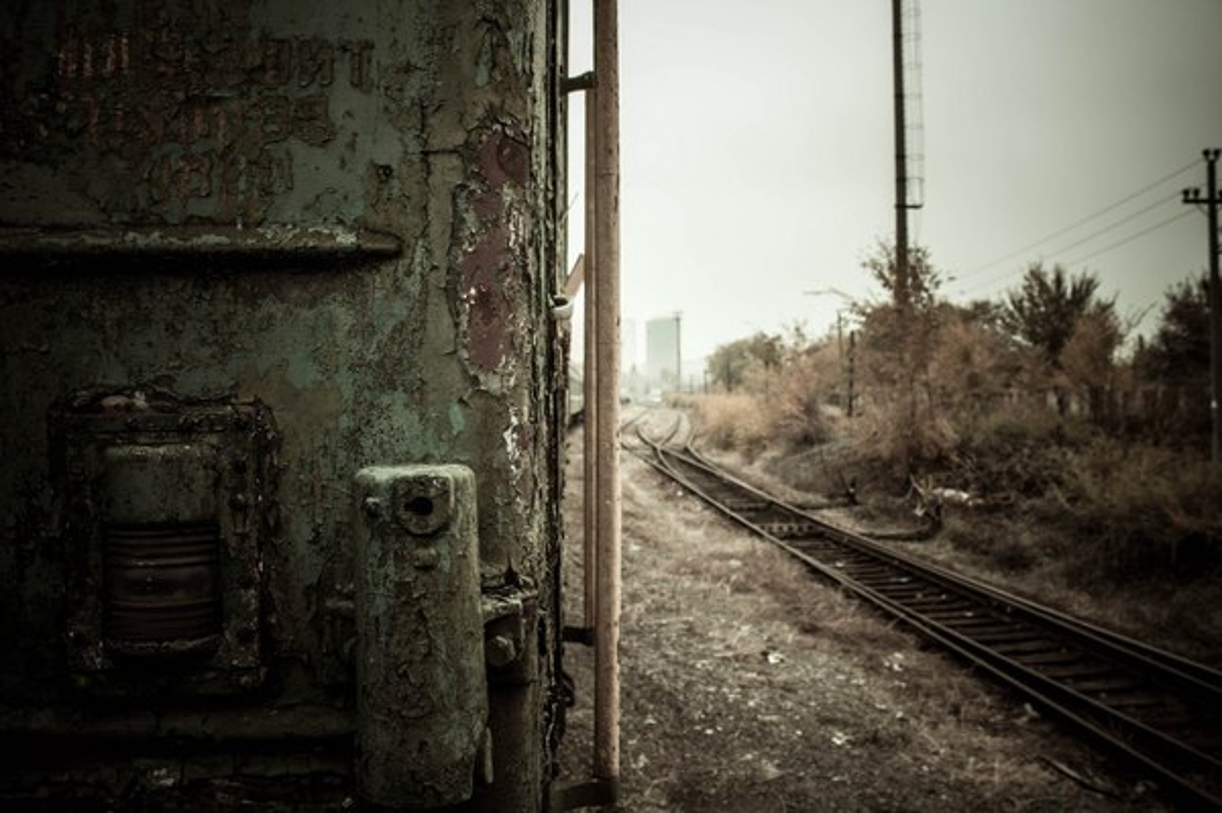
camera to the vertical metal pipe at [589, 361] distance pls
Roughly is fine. 5 ft
